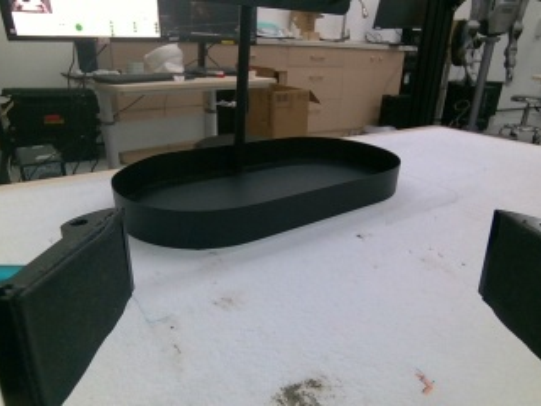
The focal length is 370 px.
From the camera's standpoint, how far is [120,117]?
1860 mm

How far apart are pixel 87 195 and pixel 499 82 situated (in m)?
4.325

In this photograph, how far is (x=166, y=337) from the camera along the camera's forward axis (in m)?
0.187

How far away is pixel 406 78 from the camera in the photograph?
3.504 metres

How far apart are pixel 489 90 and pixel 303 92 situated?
234.7 cm

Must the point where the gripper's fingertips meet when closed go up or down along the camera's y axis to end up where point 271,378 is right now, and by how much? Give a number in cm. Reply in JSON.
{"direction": "down", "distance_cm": 7.1}

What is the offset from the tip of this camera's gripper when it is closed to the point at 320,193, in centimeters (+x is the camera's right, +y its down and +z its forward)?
(3.2, -1.5, 19.1)

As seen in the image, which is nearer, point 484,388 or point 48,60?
point 484,388

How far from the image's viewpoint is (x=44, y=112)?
2407 millimetres

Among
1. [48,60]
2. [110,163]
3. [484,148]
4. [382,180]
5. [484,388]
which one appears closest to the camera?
[484,388]

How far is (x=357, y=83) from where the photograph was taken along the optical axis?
3.231m

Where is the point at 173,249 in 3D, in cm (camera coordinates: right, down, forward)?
(-7.1, 3.4, 26.6)

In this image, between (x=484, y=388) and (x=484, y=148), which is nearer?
(x=484, y=388)

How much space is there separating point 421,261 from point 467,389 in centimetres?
10.9

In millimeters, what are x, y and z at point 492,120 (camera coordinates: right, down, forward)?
(2446, -904, 4025)

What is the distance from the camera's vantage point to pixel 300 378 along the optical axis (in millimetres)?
165

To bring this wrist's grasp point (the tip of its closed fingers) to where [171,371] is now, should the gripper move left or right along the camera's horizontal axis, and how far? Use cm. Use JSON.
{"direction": "left", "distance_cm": 5.4}

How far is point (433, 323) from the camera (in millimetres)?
200

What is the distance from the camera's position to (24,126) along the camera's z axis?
93.84 inches

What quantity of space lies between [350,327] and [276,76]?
2605 millimetres

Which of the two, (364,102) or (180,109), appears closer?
(180,109)

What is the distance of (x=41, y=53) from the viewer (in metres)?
2.622

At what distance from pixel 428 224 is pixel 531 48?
4742mm

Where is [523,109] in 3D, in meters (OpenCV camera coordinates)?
(2.696, -1.002, 3.897)

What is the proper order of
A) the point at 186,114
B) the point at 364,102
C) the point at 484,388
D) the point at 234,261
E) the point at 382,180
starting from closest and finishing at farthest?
the point at 484,388 → the point at 234,261 → the point at 382,180 → the point at 186,114 → the point at 364,102

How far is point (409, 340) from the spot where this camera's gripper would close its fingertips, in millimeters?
116

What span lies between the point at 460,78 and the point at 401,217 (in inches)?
155.70
